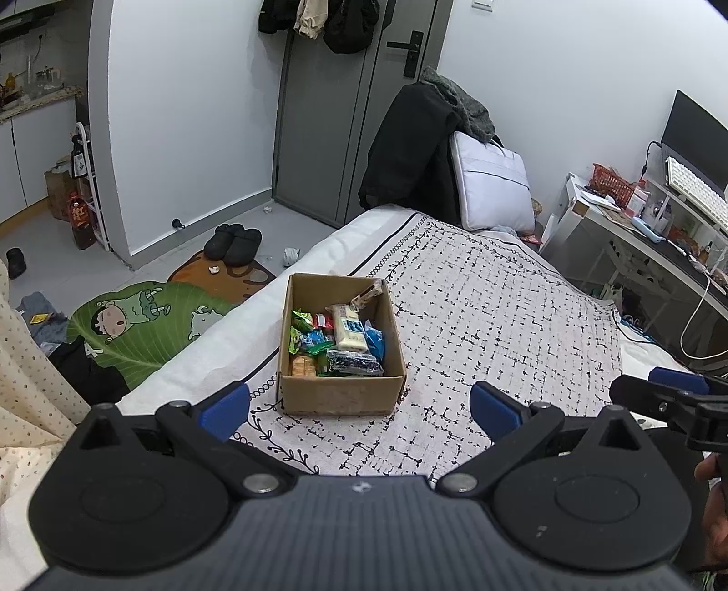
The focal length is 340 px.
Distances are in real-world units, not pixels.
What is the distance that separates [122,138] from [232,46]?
2.035ft

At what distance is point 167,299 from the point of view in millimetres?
1147

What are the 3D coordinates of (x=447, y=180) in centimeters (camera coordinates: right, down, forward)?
(23.3, -33.4, 85.7)

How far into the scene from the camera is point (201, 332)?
1.068 m

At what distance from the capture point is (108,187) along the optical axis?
1.016m

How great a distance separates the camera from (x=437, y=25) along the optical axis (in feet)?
3.175

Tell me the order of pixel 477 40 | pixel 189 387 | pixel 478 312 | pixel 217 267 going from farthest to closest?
pixel 217 267, pixel 477 40, pixel 478 312, pixel 189 387

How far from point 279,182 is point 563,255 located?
59.05 inches

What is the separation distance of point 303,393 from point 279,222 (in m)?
1.445

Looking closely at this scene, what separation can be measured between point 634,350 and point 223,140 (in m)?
1.747

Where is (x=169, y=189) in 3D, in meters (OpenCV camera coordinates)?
(-0.830, -0.492, 1.230)

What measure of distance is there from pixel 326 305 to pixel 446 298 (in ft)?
0.842

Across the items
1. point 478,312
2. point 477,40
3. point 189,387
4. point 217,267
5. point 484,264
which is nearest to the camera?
point 189,387

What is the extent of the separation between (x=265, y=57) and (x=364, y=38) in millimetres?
504

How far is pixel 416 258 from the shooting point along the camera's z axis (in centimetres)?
76.4

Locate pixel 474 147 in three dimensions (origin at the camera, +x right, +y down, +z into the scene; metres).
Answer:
(0.329, -0.454, 0.876)

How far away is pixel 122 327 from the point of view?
100.0cm

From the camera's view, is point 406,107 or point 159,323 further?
point 159,323

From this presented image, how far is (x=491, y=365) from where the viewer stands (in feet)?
1.810

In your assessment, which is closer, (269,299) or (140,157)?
(269,299)

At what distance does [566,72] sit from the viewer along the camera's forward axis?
2.723 ft

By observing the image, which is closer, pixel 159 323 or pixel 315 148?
pixel 159 323

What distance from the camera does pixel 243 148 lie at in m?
1.490
